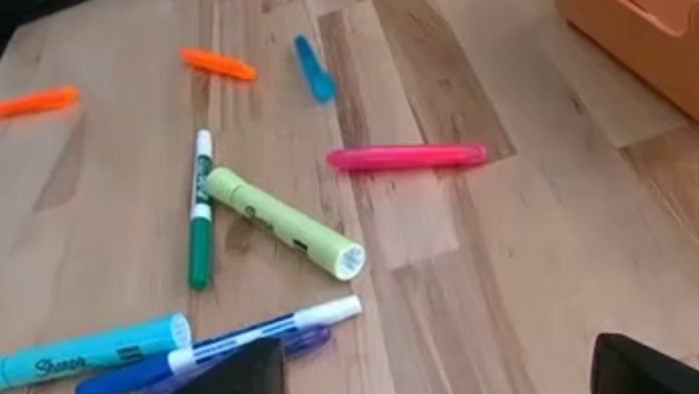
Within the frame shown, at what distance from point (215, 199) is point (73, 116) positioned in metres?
0.209

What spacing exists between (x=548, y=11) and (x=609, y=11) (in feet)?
0.297

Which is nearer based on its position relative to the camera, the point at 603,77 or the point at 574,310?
the point at 574,310

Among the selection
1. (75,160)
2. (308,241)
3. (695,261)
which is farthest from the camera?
(75,160)

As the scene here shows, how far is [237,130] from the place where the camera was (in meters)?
0.439

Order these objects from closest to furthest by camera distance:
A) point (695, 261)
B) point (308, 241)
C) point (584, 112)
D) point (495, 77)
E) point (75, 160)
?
point (695, 261) → point (308, 241) → point (584, 112) → point (495, 77) → point (75, 160)

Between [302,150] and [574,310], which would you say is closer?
[574,310]

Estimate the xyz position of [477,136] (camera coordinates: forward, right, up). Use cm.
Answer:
(35.9, 7.1, 3.3)

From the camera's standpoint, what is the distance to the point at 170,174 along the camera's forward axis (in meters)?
0.426

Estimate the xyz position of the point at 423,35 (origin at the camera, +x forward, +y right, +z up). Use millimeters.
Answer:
(454, 51, 109)

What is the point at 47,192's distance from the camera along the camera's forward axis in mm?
460

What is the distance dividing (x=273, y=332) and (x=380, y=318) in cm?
4.8

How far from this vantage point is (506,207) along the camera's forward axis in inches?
12.31

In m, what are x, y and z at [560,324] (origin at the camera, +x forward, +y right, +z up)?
(0.256, 0.085, -0.051)

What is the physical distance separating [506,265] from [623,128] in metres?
0.103

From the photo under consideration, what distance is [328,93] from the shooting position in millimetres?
433

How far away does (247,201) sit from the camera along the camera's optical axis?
0.355 meters

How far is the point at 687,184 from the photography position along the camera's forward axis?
28.8 centimetres

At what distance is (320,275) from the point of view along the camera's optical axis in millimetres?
319

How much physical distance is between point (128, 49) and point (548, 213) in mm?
429

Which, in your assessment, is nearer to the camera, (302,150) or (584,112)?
(584,112)

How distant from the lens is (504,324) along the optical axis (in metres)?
0.265

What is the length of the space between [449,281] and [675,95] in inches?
5.68
